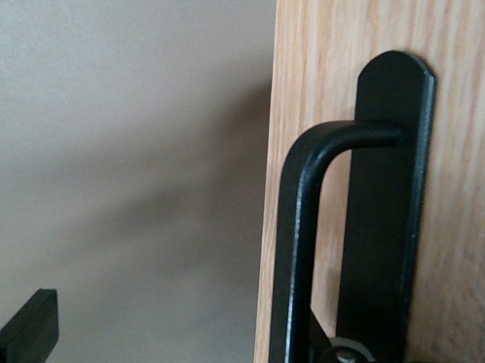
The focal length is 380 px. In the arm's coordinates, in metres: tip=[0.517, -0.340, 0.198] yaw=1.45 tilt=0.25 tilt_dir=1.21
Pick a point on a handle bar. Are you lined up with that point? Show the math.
Handle bar: pixel (300, 240)
Going straight down, the gripper lands at: (127, 169)
Offset right in the picture ≈ 0.028 m
Offset up in the picture ≈ 0.042 m (measured parallel to the ground, though from here the point appears below the landing spot)
Picture right, in the arm's axes = (cos(yaw), sin(yaw)) = (cos(1.45), sin(1.45)) = (0.121, 0.993)
Picture up, in the arm's axes = (-sin(yaw), cos(yaw)) = (-0.993, 0.121)
Move = offset right × picture right + offset up × picture up = 0.028 × (0.121, 0.993) + 0.042 × (-0.993, 0.121) = (-0.038, 0.033) m
Goal = tip + move = (0.517, -0.340) + (-0.038, 0.033) = (0.479, -0.307) m
Length of the move = √((-0.038)² + 0.033²) = 0.050 m
Lined up (within 0.02 m)? 0.050 ≥ 0.02, so no
